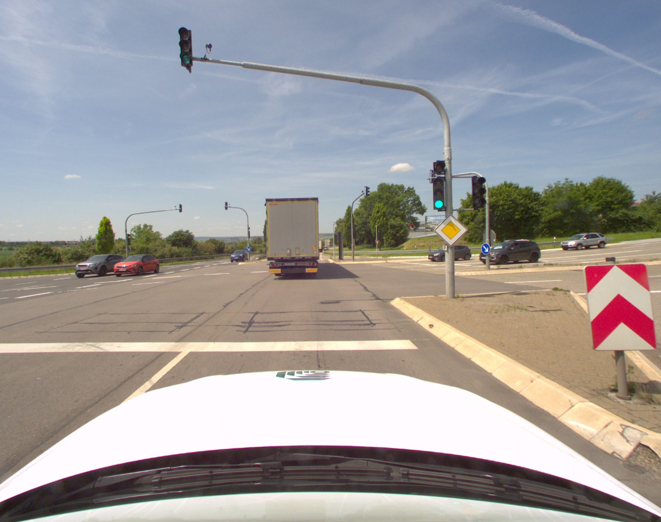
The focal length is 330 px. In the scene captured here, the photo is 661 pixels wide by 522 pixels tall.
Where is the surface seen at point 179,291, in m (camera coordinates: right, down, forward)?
(-5.74, 1.14, 11.89)

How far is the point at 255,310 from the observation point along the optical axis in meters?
8.20

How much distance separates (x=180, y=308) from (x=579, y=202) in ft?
197

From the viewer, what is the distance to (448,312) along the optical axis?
7082 mm

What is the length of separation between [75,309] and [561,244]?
51342 mm

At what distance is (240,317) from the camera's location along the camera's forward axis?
734cm

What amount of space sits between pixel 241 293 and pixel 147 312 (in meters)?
3.75

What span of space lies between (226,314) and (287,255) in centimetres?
793

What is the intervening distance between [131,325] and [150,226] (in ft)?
234

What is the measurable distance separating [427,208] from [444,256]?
129 feet

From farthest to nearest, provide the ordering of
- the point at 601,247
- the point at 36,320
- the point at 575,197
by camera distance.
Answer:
the point at 575,197
the point at 601,247
the point at 36,320

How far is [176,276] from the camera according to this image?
20.0 metres

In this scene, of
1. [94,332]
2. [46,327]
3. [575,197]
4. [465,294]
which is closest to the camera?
[94,332]

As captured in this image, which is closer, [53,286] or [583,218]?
[53,286]

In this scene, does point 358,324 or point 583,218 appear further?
point 583,218

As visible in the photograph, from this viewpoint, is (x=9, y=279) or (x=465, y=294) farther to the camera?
(x=9, y=279)

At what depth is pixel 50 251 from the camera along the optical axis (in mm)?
40063

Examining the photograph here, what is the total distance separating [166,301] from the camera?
960 cm

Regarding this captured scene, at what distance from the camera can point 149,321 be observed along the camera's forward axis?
270 inches

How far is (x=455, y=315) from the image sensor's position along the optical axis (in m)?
6.75

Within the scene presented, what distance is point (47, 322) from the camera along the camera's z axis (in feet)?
22.0

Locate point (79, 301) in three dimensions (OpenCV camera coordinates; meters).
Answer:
(-7.93, 1.28, 9.63)

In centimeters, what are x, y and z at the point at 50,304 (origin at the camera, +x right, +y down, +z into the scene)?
(-857, 131, 924)
